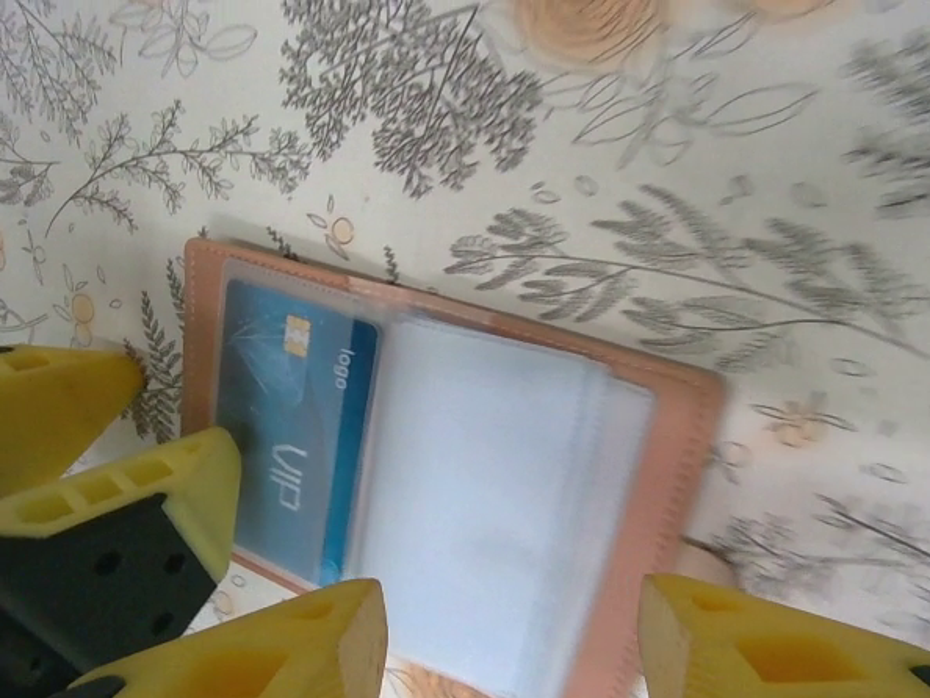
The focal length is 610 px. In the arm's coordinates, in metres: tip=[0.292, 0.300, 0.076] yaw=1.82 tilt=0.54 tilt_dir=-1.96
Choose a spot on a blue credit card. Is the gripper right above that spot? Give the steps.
Blue credit card: pixel (298, 360)
Spot straight below the gripper: (621, 488)
Gap right in the picture ≈ -0.091 m
Gap up in the picture ≈ 0.029 m
Picture right, in the arm's axes = (cos(yaw), sin(yaw)) = (cos(1.82), sin(1.82)) = (-0.247, 0.969)
Picture up, in the arm's axes = (-sin(yaw), cos(yaw)) = (-0.969, -0.247)
Move = gap right × picture right + gap up × picture up = -0.091 × (-0.247, 0.969) + 0.029 × (-0.969, -0.247) = (-0.006, -0.095) m
Target = tip + move = (0.292, 0.300) + (-0.006, -0.095) = (0.286, 0.205) m
Distance to move = √((-0.006)² + (-0.095)²) = 0.095 m
Lined up (within 0.02 m)? 0.095 ≥ 0.02, so no
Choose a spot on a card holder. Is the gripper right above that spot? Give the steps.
Card holder: pixel (620, 493)
Spot straight below the gripper: (621, 488)
Gap right in the picture ≈ 0.000 m
Gap up in the picture ≈ -0.002 m
Picture right, in the arm's axes = (cos(yaw), sin(yaw)) = (cos(1.82), sin(1.82)) = (-0.247, 0.969)
Picture up, in the arm's axes = (-sin(yaw), cos(yaw)) = (-0.969, -0.247)
Move = gap right × picture right + gap up × picture up = 0.000 × (-0.247, 0.969) + (-0.002) × (-0.969, -0.247) = (0.002, 0.000) m
Target = tip + move = (0.292, 0.300) + (0.002, 0.000) = (0.294, 0.300) m
Distance to move = √(0.002² + 0.000²) = 0.002 m
Lined up (within 0.02 m)? 0.002 < 0.02, so yes
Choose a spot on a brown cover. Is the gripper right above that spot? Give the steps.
Brown cover: pixel (691, 392)
Spot straight below the gripper: (621, 488)
Gap right in the picture ≈ 0.016 m
Gap up in the picture ≈ 0.024 m
Picture right, in the arm's axes = (cos(yaw), sin(yaw)) = (cos(1.82), sin(1.82)) = (-0.247, 0.969)
Picture up, in the arm's axes = (-sin(yaw), cos(yaw)) = (-0.969, -0.247)
Move = gap right × picture right + gap up × picture up = 0.016 × (-0.247, 0.969) + 0.024 × (-0.969, -0.247) = (-0.027, 0.010) m
Target = tip + move = (0.292, 0.300) + (-0.027, 0.010) = (0.265, 0.310) m
Distance to move = √((-0.027)² + 0.010²) = 0.029 m
Lined up (within 0.02 m)? 0.029 ≥ 0.02, so no
